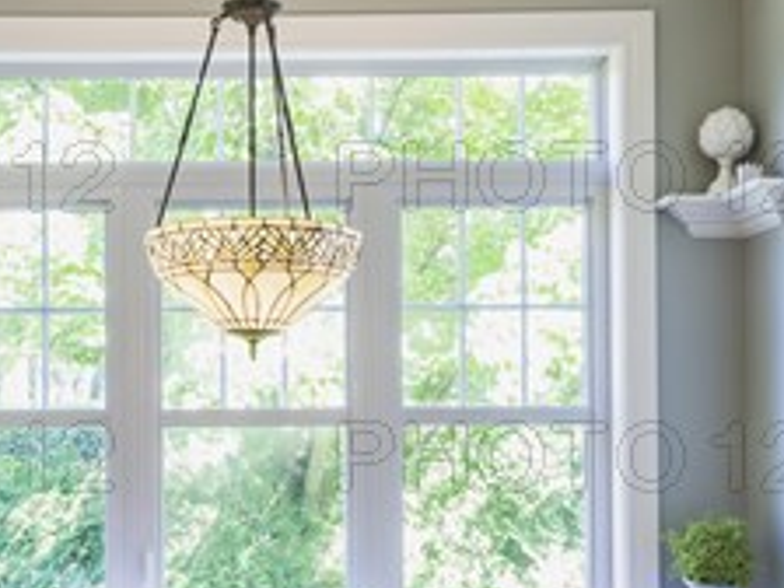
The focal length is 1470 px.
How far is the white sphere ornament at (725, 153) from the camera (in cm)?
395.1
